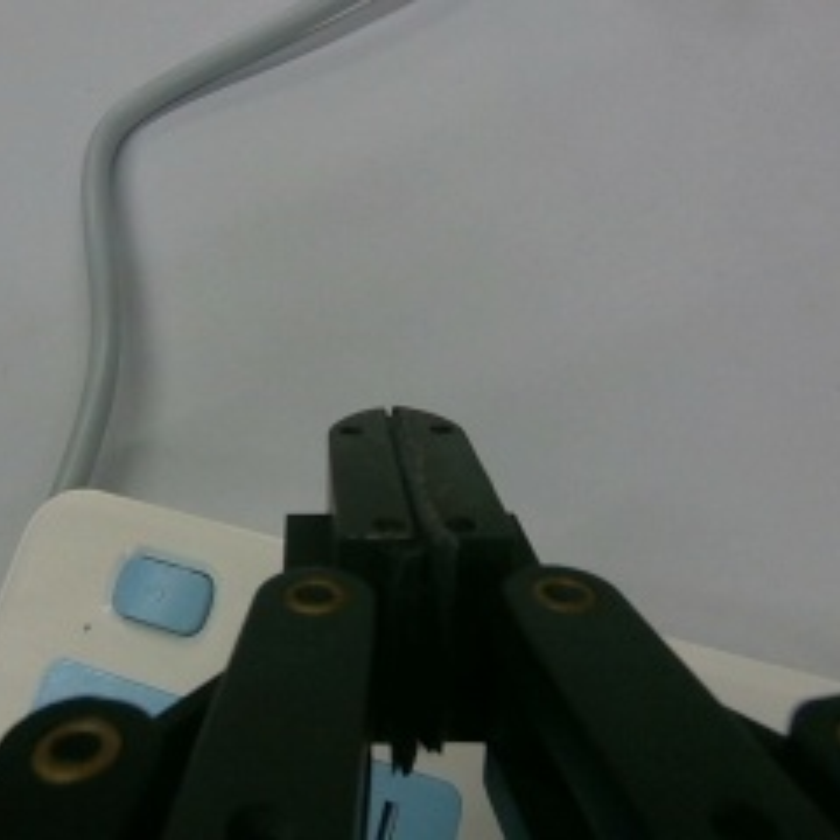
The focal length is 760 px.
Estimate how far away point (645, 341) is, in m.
0.171
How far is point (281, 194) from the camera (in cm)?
19.8
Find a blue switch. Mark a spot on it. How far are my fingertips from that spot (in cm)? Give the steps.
Where the fingertips would meet: at (394, 471), depth ≈ 11.4 cm
Blue switch: at (162, 589), depth ≈ 13.7 cm
Ahead = object depth - fingertip depth = 13.7 - 11.4 = 2.3 cm
Right of the fingertips ≈ -4.0 cm
Down from the fingertips ≈ 2.3 cm
Distance = sqrt(ahead^2 + right^2 + down^2) = sqrt(2.3^2 + (-4.0)^2 + 2.3^2) = 5.2 cm
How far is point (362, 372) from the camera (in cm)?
17.8
